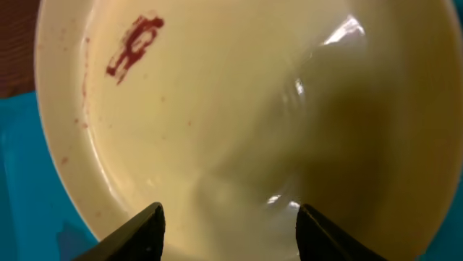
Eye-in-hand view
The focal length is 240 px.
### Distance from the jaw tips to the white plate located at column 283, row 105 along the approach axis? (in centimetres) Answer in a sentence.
In the pointing direction, the distance still to close between the jaws and the white plate located at column 283, row 105 is 3.1 cm.

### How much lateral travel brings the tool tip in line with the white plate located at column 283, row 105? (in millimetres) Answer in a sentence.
Lining my fingers up with the white plate located at column 283, row 105 takes a sideways move of 25 mm to the right.

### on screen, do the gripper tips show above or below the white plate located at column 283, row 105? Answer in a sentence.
The gripper tips appear below the white plate located at column 283, row 105 in the picture.

